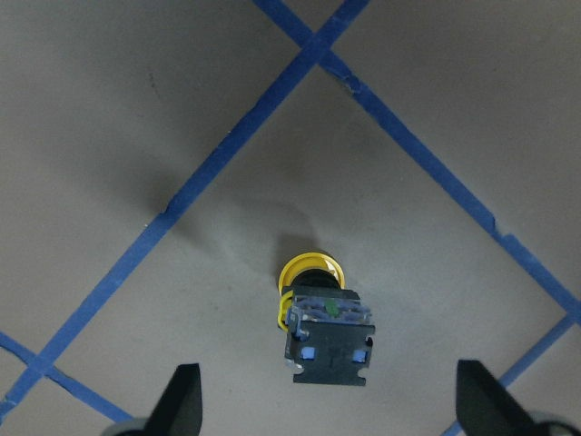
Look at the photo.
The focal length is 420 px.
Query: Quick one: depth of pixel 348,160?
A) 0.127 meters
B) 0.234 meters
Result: B)
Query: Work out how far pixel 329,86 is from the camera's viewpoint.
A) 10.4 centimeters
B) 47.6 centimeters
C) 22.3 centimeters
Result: C)
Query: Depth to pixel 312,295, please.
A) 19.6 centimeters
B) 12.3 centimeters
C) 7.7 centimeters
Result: A)
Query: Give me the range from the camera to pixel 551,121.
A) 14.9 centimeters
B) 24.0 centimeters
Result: B)
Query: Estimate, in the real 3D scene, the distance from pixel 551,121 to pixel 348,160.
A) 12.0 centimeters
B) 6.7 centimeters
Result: A)
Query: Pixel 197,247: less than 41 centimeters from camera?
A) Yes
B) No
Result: A)
